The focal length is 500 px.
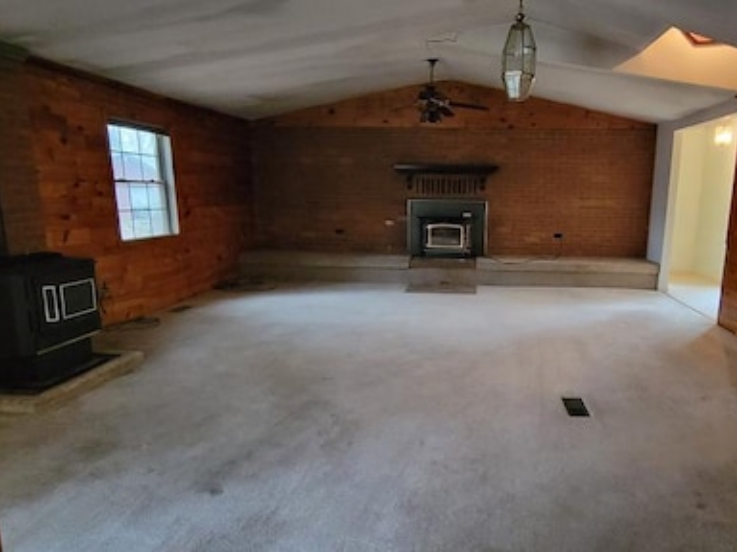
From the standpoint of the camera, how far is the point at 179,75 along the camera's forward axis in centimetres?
469

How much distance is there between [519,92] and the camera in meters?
2.74

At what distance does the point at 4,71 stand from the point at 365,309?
10.4 ft

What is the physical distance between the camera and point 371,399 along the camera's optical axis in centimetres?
292

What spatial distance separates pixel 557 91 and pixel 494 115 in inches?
42.8

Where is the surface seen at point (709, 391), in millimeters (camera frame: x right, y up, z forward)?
(2055, -704, 2730)

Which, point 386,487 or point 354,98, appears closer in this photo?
point 386,487

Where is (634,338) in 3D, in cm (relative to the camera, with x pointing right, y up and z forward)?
(220, -52, 384)

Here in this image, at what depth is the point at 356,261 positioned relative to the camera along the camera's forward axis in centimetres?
671

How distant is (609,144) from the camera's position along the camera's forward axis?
6.25 m

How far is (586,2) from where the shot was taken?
3.08 meters

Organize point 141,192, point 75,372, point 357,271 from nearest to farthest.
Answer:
1. point 75,372
2. point 141,192
3. point 357,271

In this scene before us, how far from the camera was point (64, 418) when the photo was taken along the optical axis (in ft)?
9.46

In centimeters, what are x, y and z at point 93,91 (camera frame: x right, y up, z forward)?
(-219, 152, 461)

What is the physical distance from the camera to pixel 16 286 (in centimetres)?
307

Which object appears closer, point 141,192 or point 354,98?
point 141,192

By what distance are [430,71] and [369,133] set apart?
4.63 ft

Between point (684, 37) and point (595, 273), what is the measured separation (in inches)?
118

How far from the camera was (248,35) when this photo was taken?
3782 millimetres

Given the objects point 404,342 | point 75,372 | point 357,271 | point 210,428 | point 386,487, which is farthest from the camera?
point 357,271

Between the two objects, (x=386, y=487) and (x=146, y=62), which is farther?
(x=146, y=62)

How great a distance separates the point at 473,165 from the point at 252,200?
3.15 metres

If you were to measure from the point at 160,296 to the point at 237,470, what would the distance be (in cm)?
361
